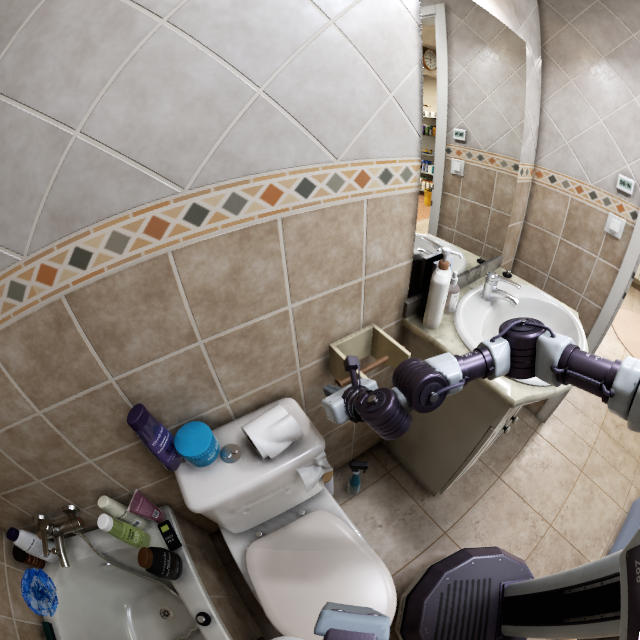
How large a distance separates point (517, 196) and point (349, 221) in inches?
35.39

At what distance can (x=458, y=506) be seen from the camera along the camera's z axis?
105.1 cm

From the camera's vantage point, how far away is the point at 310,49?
0.34 m

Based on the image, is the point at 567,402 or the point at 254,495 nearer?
the point at 254,495

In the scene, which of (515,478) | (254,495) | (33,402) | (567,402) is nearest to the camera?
(33,402)

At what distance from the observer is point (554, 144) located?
79.6 cm

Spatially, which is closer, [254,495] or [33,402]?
[33,402]

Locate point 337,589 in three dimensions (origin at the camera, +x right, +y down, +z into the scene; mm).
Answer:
(47, 723, 555)

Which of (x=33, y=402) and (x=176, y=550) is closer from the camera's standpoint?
(x=33, y=402)

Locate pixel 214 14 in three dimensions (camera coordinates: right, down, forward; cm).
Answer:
(-15.4, -44.6, 24.2)

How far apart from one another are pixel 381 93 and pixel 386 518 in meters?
1.46

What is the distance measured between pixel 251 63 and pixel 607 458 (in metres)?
2.28

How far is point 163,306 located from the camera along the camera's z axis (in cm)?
46.1

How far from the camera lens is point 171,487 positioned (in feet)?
2.33

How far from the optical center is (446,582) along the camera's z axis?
63.4 cm

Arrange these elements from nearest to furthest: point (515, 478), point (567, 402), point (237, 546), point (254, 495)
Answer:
1. point (254, 495)
2. point (237, 546)
3. point (515, 478)
4. point (567, 402)

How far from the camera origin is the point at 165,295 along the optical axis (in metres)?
0.45

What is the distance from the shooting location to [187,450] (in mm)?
554

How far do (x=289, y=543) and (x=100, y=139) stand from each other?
998 mm

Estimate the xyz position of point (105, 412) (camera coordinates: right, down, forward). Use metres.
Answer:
(-0.449, 0.194, 0.481)

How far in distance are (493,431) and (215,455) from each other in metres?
0.75

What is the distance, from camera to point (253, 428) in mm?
576

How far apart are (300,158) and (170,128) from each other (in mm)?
226
